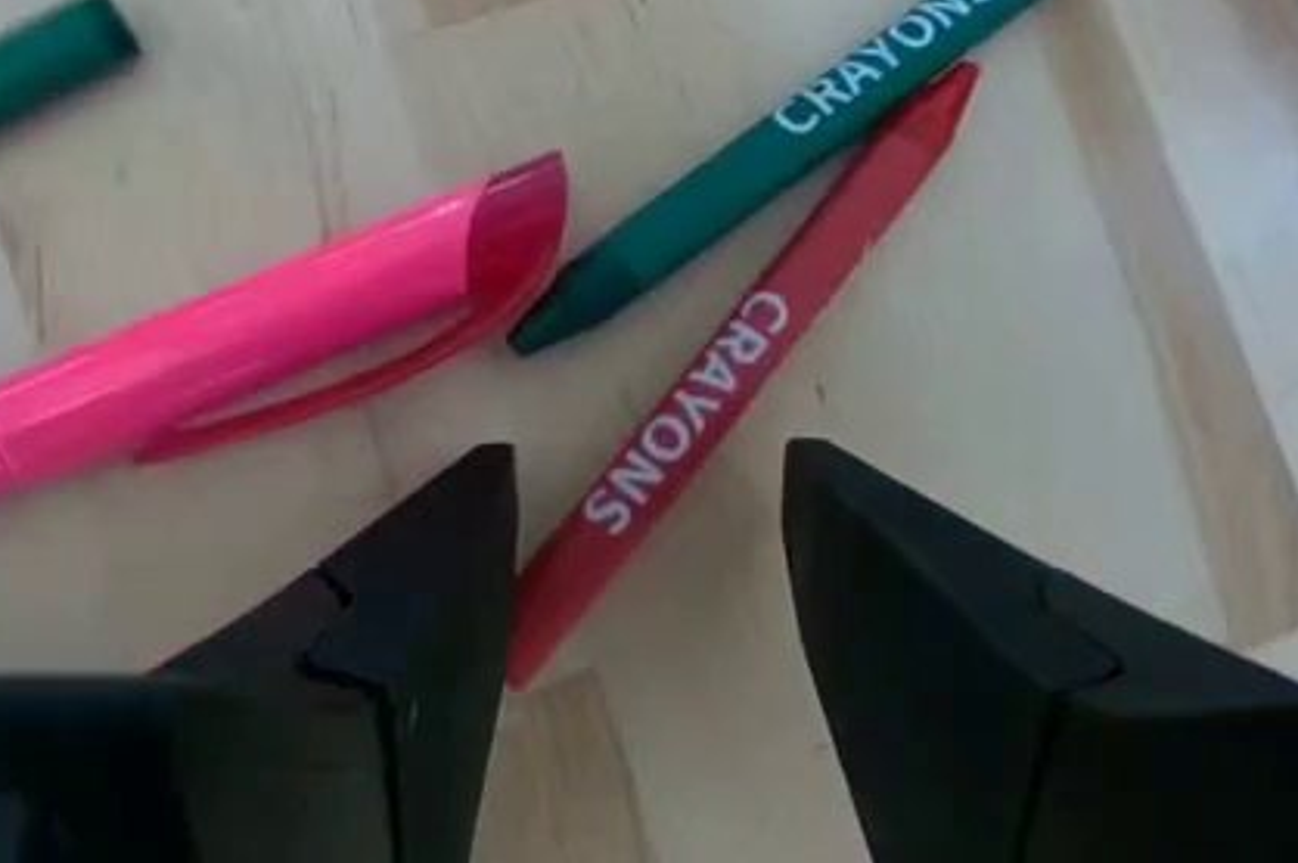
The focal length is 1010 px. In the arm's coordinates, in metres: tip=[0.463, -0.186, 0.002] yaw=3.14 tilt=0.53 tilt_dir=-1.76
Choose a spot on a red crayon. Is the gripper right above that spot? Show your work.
Red crayon: at (740, 380)
Spot straight below the gripper: (655, 492)
Offset right in the picture ≈ 0.010 m
Offset up in the picture ≈ 0.012 m
Picture right, in the arm's axes = (cos(yaw), sin(yaw)) = (cos(3.14), sin(3.14)) = (-1.000, 0.002)
Picture up, in the arm's axes = (-sin(yaw), cos(yaw)) = (-0.002, -1.000)
Move = offset right * picture right + offset up * picture up = 0.010 * (-1.000, 0.002) + 0.012 * (-0.002, -1.000) = (-0.010, -0.012) m
Target = tip + move = (0.463, -0.186) + (-0.010, -0.012) = (0.453, -0.198) m
Length of the move = sqrt((-0.010)^2 + (-0.012)^2) = 0.016 m
Lined up (within 0.02 m)? 0.016 < 0.02, so yes
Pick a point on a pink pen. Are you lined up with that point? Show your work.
Pink pen: at (63, 448)
Spot straight below the gripper: (655, 492)
Offset right in the picture ≈ -0.061 m
Offset up in the picture ≈ 0.004 m
Picture right, in the arm's axes = (cos(yaw), sin(yaw)) = (cos(3.14), sin(3.14)) = (-1.000, 0.002)
Picture up, in the arm's axes = (-sin(yaw), cos(yaw)) = (-0.002, -1.000)
Move = offset right * picture right + offset up * picture up = -0.061 * (-1.000, 0.002) + 0.004 * (-0.002, -1.000) = (0.061, -0.004) m
Target = tip + move = (0.463, -0.186) + (0.061, -0.004) = (0.524, -0.190) m
Length of the move = sqrt(0.061^2 + (-0.004)^2) = 0.061 m
Lined up (within 0.02 m)? 0.061 >= 0.02, so no
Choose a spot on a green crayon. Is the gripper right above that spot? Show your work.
Green crayon: at (827, 110)
Spot straight below the gripper: (655, 492)
Offset right in the picture ≈ 0.020 m
Offset up in the picture ≈ 0.042 m
Picture right, in the arm's axes = (cos(yaw), sin(yaw)) = (cos(3.14), sin(3.14)) = (-1.000, 0.002)
Picture up, in the arm's axes = (-sin(yaw), cos(yaw)) = (-0.002, -1.000)
Move = offset right * picture right + offset up * picture up = 0.020 * (-1.000, 0.002) + 0.042 * (-0.002, -1.000) = (-0.020, -0.042) m
Target = tip + move = (0.463, -0.186) + (-0.020, -0.042) = (0.443, -0.228) m
Length of the move = sqrt((-0.020)^2 + (-0.042)^2) = 0.047 m
Lined up (within 0.02 m)? 0.047 >= 0.02, so no
